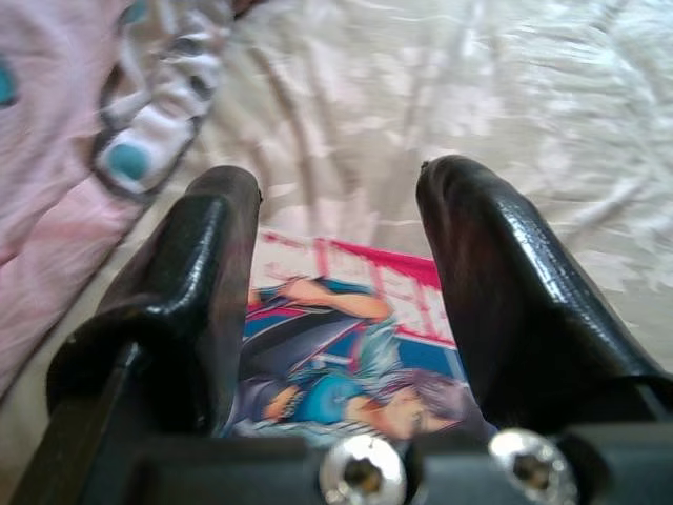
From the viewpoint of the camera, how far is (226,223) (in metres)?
0.069

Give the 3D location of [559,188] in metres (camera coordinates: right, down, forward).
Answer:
(0.174, -0.045, 0.318)

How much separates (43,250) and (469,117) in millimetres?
329

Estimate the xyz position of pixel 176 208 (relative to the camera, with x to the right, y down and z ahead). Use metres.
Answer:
(-0.026, -0.006, 0.070)

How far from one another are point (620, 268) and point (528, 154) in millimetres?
112

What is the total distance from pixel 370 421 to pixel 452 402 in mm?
44

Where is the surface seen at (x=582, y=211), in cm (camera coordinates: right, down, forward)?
(18.4, -2.6, 30.6)

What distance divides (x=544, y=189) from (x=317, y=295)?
0.197 meters

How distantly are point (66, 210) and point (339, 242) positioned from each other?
0.566ft

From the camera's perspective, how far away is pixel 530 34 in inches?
16.89

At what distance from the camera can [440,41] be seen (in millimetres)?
412

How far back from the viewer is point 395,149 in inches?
13.05

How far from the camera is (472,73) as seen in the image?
390 mm

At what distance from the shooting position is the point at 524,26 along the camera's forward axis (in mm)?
435

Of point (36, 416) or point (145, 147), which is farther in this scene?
point (145, 147)

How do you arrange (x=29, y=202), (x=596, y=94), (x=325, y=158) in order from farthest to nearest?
(x=596, y=94) → (x=325, y=158) → (x=29, y=202)

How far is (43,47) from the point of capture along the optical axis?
298 millimetres

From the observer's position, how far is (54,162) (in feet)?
0.911

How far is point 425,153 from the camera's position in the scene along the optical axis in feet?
1.088

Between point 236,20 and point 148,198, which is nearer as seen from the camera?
point 148,198

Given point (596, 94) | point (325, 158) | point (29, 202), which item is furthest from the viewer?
point (596, 94)

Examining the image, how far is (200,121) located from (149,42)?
0.232 feet
